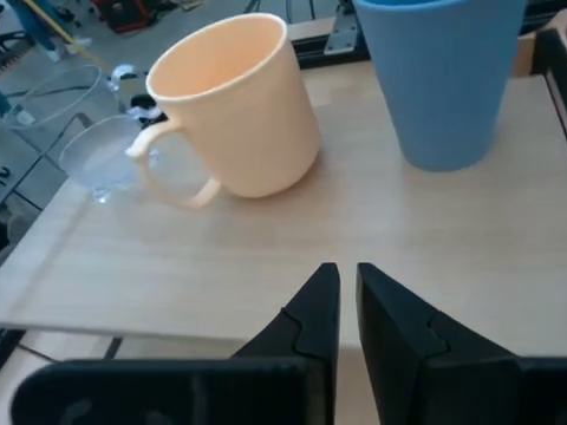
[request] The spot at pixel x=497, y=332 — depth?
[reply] ~0.158 m
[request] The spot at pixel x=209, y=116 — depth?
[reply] ~0.200 m
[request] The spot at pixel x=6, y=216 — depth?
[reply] ~1.993 m
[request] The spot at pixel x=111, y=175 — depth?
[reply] ~0.309 m
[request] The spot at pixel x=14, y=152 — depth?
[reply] ~2.723 m
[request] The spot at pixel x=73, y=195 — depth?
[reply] ~0.344 m
